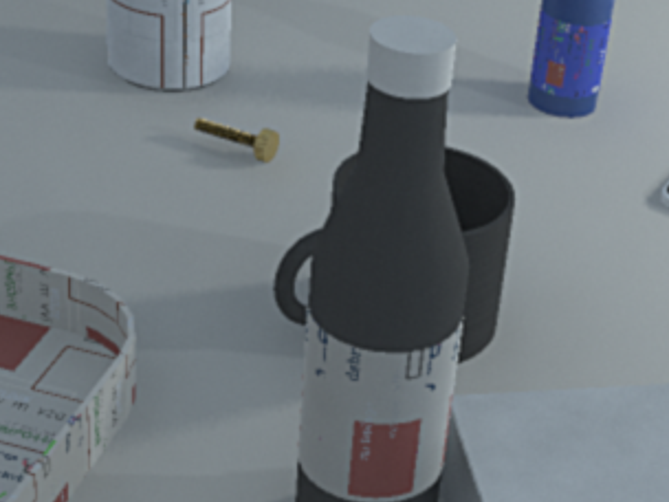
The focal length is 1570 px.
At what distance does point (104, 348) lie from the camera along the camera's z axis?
2.510 feet

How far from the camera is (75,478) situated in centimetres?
68.4

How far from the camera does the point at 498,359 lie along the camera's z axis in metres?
0.78

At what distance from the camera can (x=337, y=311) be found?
58.7 centimetres

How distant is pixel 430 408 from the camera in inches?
24.08
